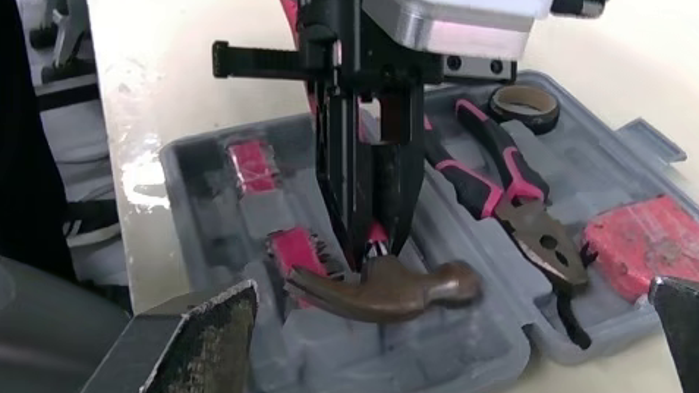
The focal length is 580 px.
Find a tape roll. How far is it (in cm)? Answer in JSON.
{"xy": [515, 101], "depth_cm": 35.1}
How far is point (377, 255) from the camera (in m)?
0.23
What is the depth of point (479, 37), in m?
0.16
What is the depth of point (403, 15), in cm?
15.5
